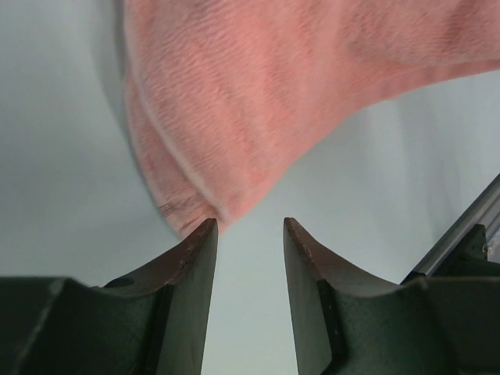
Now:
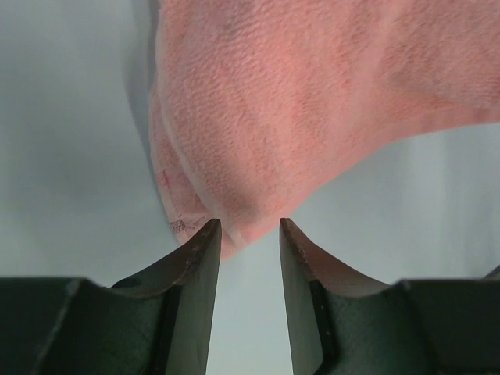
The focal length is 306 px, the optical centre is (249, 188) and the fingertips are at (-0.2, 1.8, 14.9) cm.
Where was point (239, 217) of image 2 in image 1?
[226, 192]
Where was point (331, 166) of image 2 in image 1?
[304, 136]
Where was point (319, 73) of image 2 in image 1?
[284, 44]
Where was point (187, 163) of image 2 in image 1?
[172, 143]
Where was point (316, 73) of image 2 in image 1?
[282, 44]
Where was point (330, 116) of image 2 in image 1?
[298, 86]
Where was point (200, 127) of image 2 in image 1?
[181, 105]
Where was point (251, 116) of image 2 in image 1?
[228, 89]
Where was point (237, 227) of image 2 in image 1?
[224, 202]
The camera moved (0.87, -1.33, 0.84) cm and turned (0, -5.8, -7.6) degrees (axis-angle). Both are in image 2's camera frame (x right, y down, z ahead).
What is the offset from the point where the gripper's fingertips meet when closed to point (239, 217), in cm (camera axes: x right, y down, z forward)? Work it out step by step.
In image 1: (226, 192)
Lens distortion: small
Corrected for the turn = (226, 192) rotated by (0, 5.8, 7.6) degrees = (257, 191)
Shift in y = 191 - 217 = -26 px
Pixels from centre = 191 - 188 = 3 px
Depth = (focal length × move down - pixels from centre × move ahead) / shift = (306 × (-1.33) - 3 × 0.84) / (-26) = (-406.98 - 2.52) / (-26) = -409.5 / (-26) = 15.8 cm
Right of the camera = (x - centre x) × depth / focal length = (239 - 249) × 15.8 / 306 = -0.5 cm
Down from the camera = (y - centre y) × depth / focal length = (217 - 188) × 15.8 / 306 = 1.5 cm
From the fingertips = (right, down, depth) - fingertips = (-0.5, 1.5, 15.8) - (-0.2, 1.8, 14.9) = (-0.3, -0.3, 0.9) cm
Would the fingertips close on that exact spot? maybe
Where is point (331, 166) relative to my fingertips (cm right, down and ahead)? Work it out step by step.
In image 1: (304, 136)
Lens distortion: small
Corrected for the turn = (304, 136) rotated by (0, 5.8, 7.6) degrees = (343, 145)
Shift in y = 145 - 166 = -21 px
Pixels from centre = 145 - 188 = -43 px
Depth = (focal length × move down - pixels from centre × move ahead) / shift = (306 × (-1.33) - (-43) × 0.84) / (-21) = (-406.98 - (-36.12)) / (-21) = -370.86 / (-21) = 17.7 cm
Right of the camera = (x - centre x) × depth / focal length = (331 - 249) × 17.7 / 306 = 4.7 cm
Down from the camera = (y - centre y) × depth / focal length = (166 - 188) × 17.7 / 306 = -1.3 cm
From the fingertips = (right, down, depth) - fingertips = (4.7, -1.3, 17.7) - (-0.2, 1.8, 14.9) = (4.9, -3.1, 2.8) cm
Would the fingertips close on that exact spot? no
